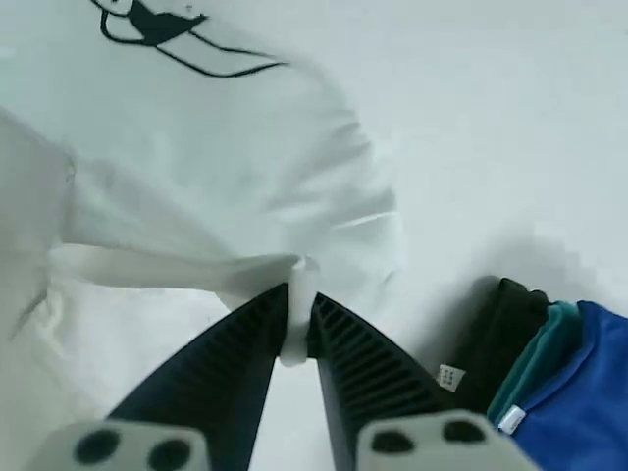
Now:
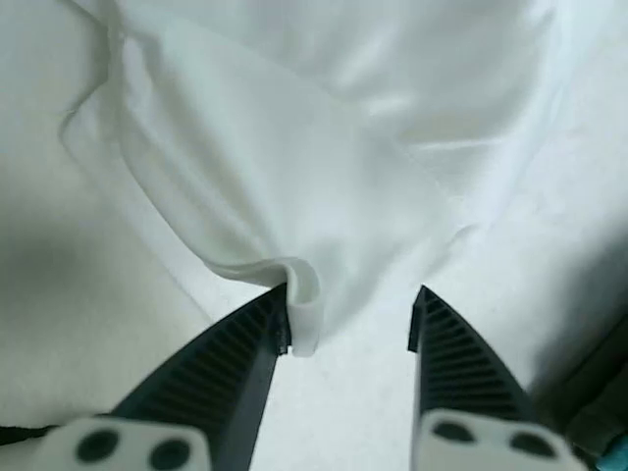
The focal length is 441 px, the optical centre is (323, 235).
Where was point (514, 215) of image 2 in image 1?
hidden
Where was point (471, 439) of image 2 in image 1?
on the gripper
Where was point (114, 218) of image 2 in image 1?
[52, 382]
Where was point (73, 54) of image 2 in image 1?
[22, 280]
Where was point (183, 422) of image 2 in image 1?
on the gripper
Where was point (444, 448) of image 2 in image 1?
on the gripper
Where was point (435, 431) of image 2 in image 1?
on the gripper
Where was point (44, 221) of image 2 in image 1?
[4, 390]
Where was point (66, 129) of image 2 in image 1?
[18, 327]
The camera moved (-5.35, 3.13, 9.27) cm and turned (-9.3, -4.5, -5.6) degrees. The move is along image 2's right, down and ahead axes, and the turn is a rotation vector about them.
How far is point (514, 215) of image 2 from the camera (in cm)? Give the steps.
Match in image 1: hidden, so can't triangulate
Estimated depth ≈ 18.4 cm
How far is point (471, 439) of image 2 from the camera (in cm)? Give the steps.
Match in image 1: it moves with the camera, so can't triangulate
Estimated depth ≈ 7.4 cm
